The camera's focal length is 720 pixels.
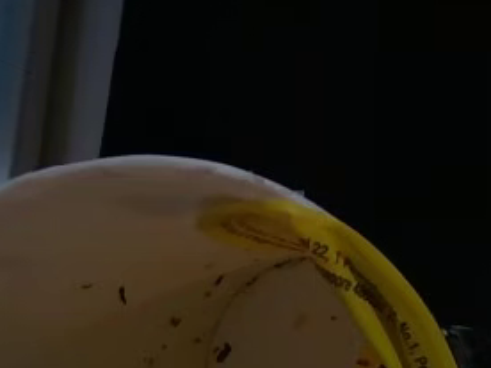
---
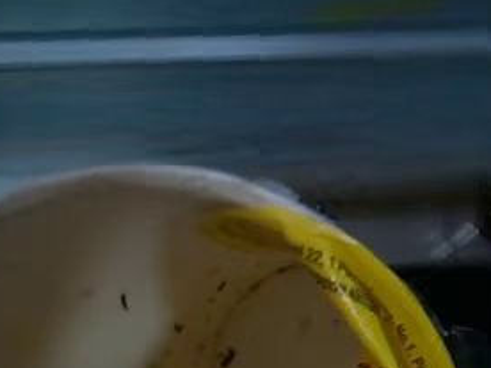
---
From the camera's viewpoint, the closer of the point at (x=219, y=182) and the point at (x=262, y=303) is the point at (x=219, y=182).
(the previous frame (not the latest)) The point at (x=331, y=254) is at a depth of 0.075 m.
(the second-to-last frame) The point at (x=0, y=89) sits 0.802 m from the camera.
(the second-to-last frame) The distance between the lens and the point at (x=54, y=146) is 0.846 m.
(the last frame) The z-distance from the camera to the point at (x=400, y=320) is 0.071 m.
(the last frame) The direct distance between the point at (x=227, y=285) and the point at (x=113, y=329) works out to 0.023 m.
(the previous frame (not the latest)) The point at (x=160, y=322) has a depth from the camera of 0.153 m.
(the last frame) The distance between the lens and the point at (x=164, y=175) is 0.079 m.
